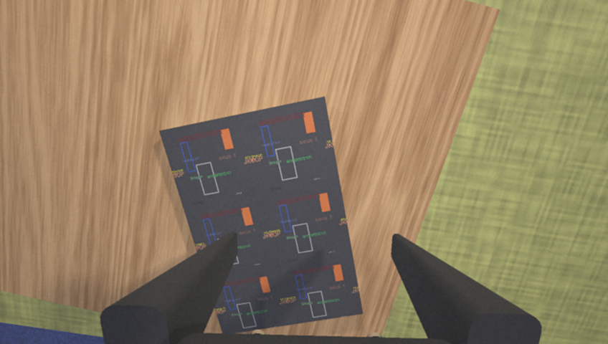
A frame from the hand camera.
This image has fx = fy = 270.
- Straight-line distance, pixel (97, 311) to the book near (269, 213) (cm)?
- 21.3 centimeters
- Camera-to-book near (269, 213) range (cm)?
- 21.7 centimeters
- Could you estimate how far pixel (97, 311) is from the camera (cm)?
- 26.9 centimeters
